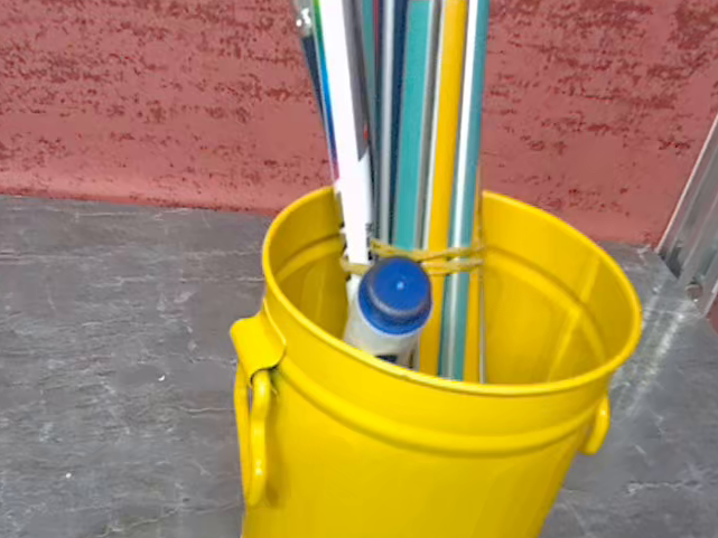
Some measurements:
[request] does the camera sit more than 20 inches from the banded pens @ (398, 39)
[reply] no
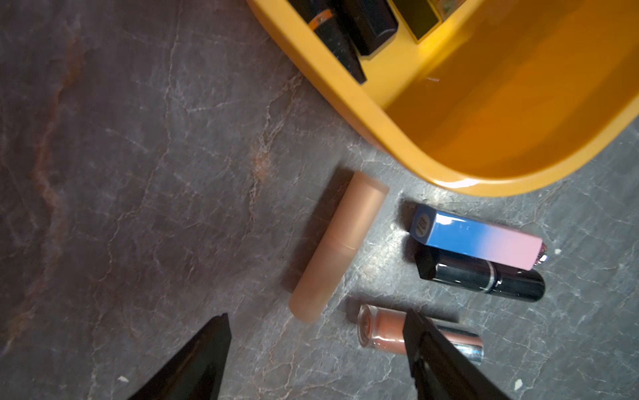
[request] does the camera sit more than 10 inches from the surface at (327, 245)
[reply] no
